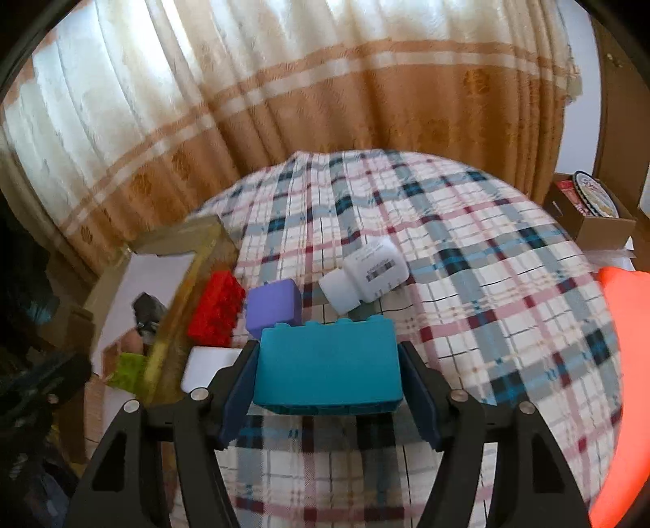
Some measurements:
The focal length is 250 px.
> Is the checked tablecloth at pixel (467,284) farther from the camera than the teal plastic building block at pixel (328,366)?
yes
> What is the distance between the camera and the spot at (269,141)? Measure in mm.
484 mm
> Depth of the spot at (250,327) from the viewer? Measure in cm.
17.1 cm
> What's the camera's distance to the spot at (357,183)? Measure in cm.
28.1 cm
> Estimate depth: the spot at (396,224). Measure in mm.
222 mm
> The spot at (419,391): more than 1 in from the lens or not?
yes
